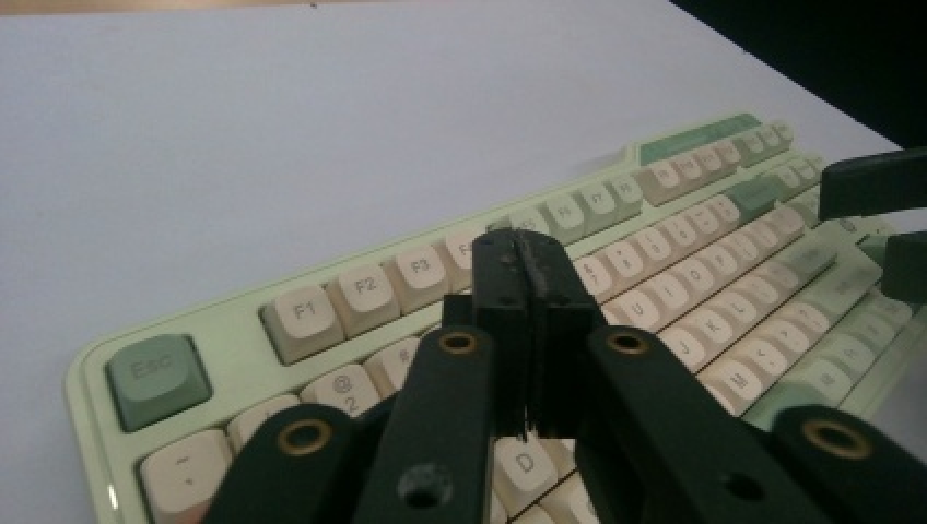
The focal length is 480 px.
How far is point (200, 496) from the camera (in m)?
0.101
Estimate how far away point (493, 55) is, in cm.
33.6
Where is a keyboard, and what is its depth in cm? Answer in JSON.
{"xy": [713, 265], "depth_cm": 19.5}
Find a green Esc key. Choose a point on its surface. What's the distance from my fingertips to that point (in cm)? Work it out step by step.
Where the fingertips would meet: at (505, 270), depth ≈ 11.2 cm
Green Esc key: at (158, 385), depth ≈ 11.0 cm
Ahead = object depth - fingertip depth = 11.0 - 11.2 = -0.2 cm
Right of the fingertips ≈ -8.1 cm
Down from the fingertips ≈ 2.7 cm
Straight-line distance = √(ahead² + right² + down²) = √((-0.2)² + (-8.1)² + 2.7²) = 8.5 cm
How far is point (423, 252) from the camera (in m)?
0.153
